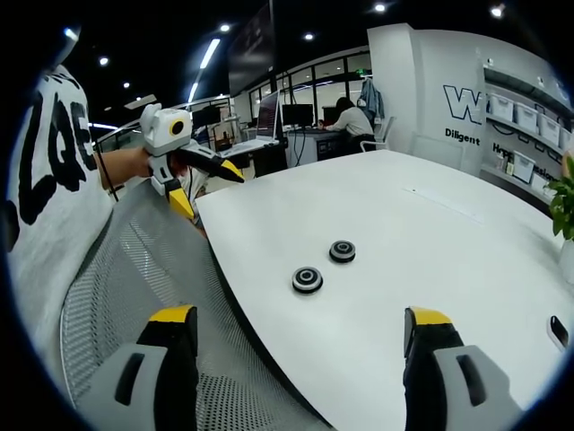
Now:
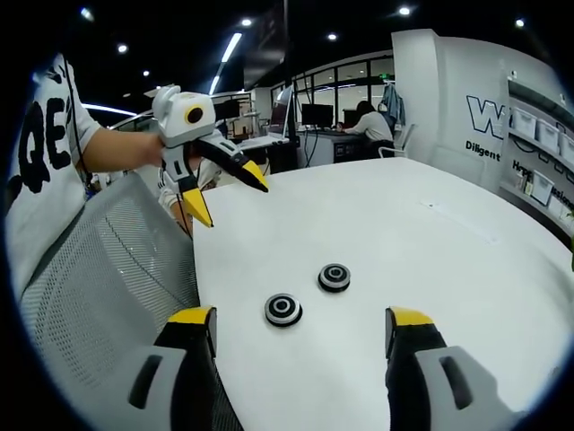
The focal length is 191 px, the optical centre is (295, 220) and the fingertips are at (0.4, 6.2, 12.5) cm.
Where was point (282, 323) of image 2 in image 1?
[308, 289]
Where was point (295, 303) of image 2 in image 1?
[317, 273]
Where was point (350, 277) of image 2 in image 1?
[355, 249]
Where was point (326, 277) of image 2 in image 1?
[335, 250]
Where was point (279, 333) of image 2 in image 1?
[305, 299]
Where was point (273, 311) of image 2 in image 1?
[300, 280]
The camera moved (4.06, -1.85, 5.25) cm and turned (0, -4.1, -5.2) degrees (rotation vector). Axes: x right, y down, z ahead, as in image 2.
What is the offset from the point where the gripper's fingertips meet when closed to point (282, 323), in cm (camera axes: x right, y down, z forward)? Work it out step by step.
Match in image 1: (308, 289)
Lens distortion: too large to triangulate
Depth by eye ≈ 18.8 cm
Right of the camera ≈ -1.4 cm
Down from the camera ≈ 11.3 cm
Offset = (right, down, depth) - fingertips = (-1.4, 11.3, 18.8) - (0.4, 6.2, 12.5) = (-1.8, 5.1, 6.3) cm
Between the fingers? no
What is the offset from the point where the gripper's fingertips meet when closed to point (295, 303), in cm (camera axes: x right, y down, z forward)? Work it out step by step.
Match in image 1: (317, 273)
Lens distortion: small
Without the rotation = (317, 273) rotated by (0, 4.1, 5.2) degrees = (326, 276)
Shift in x = 326 - 295 = 31 px
Pixels from centre = 326 - 295 = 31 px
Depth = (focal length · move right - pixels from centre · move ahead) / shift = (191 · 4.06 - 31 · 5.25) / 31 = (775.46 - 162.75) / 31 = 612.71 / 31 = 19.8 cm
Right of the camera ≈ 0.0 cm
Down from the camera ≈ 9.1 cm
Offset = (right, down, depth) - fingertips = (0.0, 9.1, 19.8) - (0.4, 6.2, 12.5) = (-0.4, 2.9, 7.3) cm
Between the fingers? no
